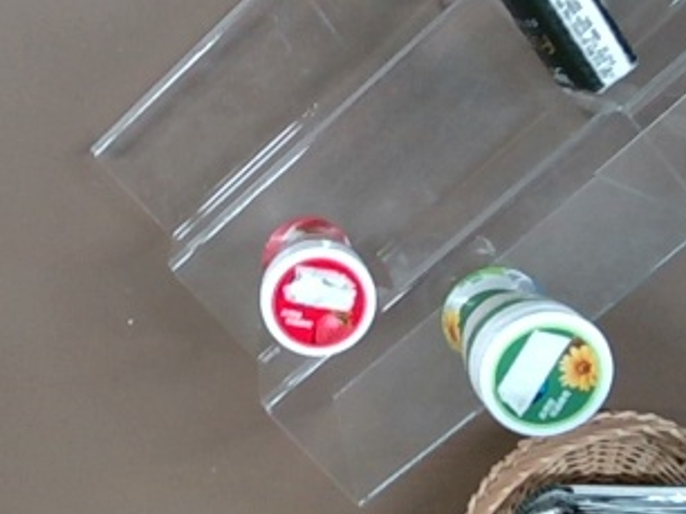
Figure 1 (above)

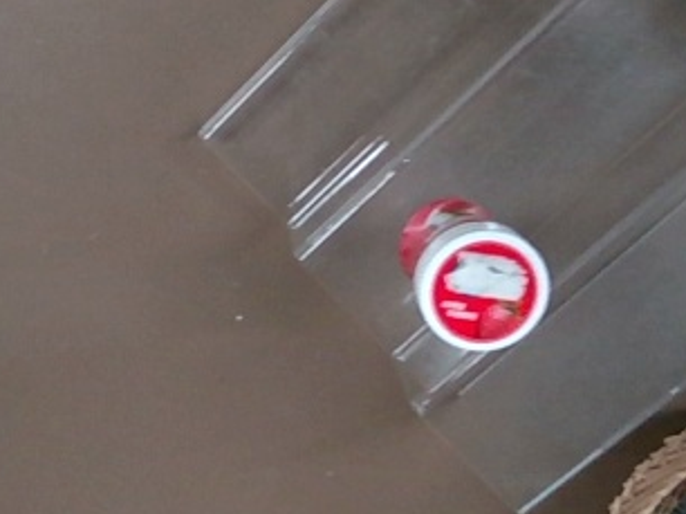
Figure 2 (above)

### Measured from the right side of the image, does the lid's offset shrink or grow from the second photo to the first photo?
grow

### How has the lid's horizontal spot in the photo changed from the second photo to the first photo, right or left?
left

